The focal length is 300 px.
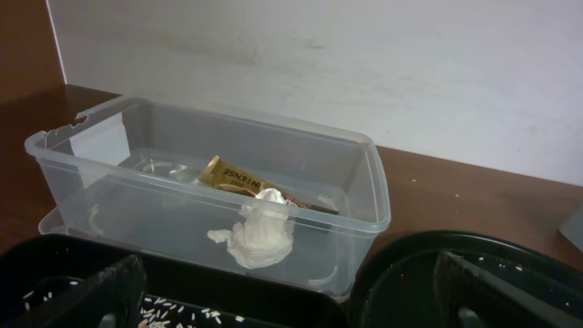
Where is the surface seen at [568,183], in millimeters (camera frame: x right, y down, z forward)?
(593, 39, 627)

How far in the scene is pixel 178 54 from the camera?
583 millimetres

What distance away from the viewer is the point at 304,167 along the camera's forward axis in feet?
1.38

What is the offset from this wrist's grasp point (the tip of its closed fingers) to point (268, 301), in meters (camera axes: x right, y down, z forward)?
(-0.019, 0.082, 0.157)

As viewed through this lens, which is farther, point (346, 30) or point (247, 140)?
point (346, 30)

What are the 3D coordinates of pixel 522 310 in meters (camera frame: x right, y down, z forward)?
(0.048, 0.030, 0.061)

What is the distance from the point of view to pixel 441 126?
59.7 centimetres

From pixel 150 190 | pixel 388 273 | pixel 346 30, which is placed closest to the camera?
pixel 150 190

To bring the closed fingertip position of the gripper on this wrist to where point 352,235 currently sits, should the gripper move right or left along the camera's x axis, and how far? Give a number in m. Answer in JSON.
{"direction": "right", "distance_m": 0.049}

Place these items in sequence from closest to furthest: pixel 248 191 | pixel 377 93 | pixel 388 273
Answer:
pixel 388 273 < pixel 248 191 < pixel 377 93

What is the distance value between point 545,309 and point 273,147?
1.198ft

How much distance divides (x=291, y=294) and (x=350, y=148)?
20.6cm

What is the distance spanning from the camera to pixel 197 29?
55.6 cm

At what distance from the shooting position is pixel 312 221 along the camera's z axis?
234 millimetres

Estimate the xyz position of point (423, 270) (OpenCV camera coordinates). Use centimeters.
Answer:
(15.2, 12.1, 34.0)

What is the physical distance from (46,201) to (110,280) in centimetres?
35.8

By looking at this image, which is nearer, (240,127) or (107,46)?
(240,127)

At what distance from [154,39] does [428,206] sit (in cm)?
58.6

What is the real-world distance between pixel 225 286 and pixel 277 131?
0.21 m

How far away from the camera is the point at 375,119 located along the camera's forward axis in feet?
1.99

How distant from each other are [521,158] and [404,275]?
0.47 m

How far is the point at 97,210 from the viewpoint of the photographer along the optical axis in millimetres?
277

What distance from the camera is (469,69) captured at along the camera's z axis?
1.768ft

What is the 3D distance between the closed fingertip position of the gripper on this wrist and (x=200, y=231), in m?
0.20

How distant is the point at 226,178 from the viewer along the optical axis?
386 millimetres

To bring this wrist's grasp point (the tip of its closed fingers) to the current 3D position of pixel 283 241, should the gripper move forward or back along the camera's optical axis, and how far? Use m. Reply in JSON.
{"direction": "forward", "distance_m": 0.171}

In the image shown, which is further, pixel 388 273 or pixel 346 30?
pixel 346 30
